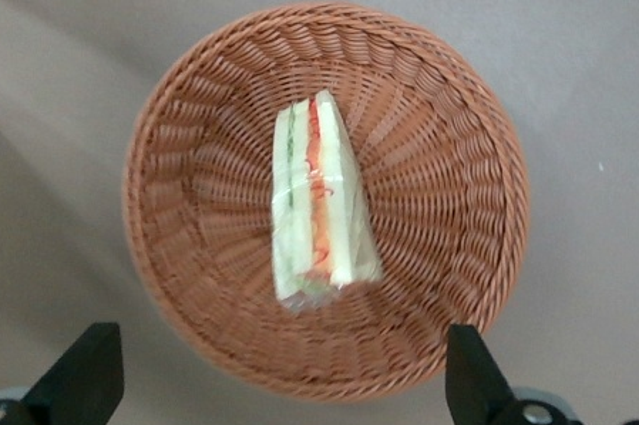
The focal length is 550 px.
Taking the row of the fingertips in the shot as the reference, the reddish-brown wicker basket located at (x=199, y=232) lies above it.
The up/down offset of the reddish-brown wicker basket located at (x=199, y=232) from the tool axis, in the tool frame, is 59 mm down.
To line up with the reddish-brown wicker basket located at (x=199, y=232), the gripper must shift left.
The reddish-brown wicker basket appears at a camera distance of 453 mm.
